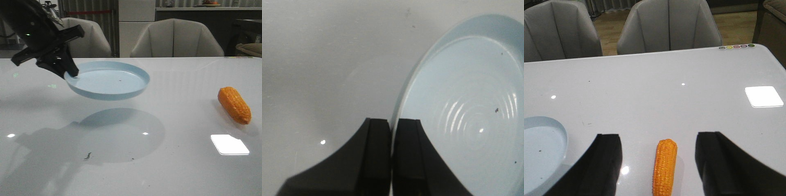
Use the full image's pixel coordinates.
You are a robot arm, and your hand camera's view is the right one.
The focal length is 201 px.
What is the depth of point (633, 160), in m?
0.46
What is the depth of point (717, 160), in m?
0.09
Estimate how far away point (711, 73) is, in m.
0.69
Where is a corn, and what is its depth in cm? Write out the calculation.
Position in the image: (664, 167)
Endpoints: (654, 166), (674, 168)
Apparent size = sqrt((674 - 654)**2 + (168 - 166)**2) = 20 px
Real size ~ 4.1 cm
Distance from the camera = focal length * real size / apparent size = 201 * 4.1 / 20 = 41.2 cm
